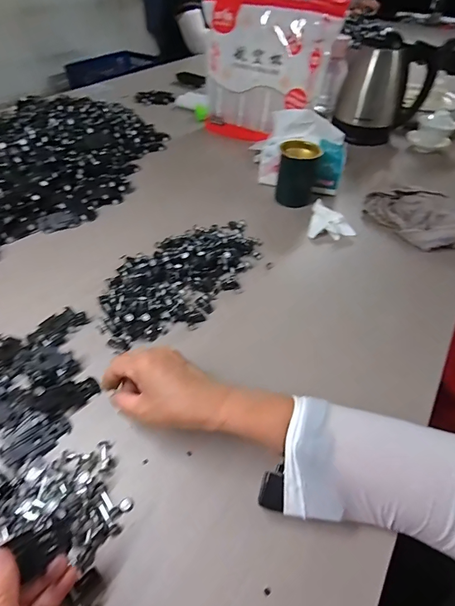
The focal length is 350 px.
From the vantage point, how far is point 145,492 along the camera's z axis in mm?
325

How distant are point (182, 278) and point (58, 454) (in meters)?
0.270

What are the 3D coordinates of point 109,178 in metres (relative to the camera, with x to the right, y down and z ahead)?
(-0.229, -0.241, 0.671)

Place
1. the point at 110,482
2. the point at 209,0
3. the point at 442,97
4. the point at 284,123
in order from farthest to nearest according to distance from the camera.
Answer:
the point at 442,97, the point at 209,0, the point at 284,123, the point at 110,482

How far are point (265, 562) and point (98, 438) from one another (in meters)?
0.193

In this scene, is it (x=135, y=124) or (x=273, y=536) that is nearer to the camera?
(x=273, y=536)

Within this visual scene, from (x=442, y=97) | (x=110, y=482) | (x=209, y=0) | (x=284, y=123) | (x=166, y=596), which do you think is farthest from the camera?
(x=442, y=97)

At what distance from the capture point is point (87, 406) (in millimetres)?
379

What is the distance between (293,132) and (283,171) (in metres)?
0.101

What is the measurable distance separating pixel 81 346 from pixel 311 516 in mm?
317

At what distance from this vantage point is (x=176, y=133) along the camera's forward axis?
1.095m

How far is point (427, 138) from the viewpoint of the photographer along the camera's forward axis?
2.734 feet

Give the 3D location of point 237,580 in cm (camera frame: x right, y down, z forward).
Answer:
(0.8, 22.7, 28.3)

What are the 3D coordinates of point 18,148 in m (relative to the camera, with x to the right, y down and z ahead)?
(-0.386, -0.285, 0.641)

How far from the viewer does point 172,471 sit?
33.6 cm

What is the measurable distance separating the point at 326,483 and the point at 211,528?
10.8 centimetres

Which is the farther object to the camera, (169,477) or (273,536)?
(169,477)

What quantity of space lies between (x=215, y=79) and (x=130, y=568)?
961mm

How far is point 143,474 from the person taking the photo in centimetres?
33.5

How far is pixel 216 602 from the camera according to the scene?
27.5 cm

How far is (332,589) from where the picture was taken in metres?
0.278

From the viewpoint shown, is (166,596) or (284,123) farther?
(284,123)

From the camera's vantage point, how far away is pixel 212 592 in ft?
0.916
